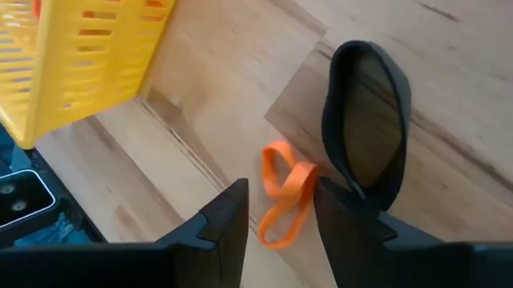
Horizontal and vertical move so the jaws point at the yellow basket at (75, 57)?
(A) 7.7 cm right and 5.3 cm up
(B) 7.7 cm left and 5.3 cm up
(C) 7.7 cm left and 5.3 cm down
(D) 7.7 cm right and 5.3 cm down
(B)
